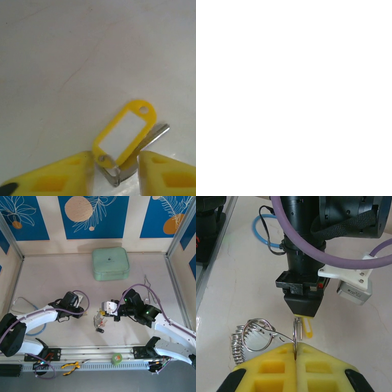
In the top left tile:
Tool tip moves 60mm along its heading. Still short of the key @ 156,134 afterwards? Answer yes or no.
no
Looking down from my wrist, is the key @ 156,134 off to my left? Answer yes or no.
no
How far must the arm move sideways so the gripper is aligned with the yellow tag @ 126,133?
7mm to the right
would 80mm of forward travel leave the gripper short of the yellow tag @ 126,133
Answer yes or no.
no
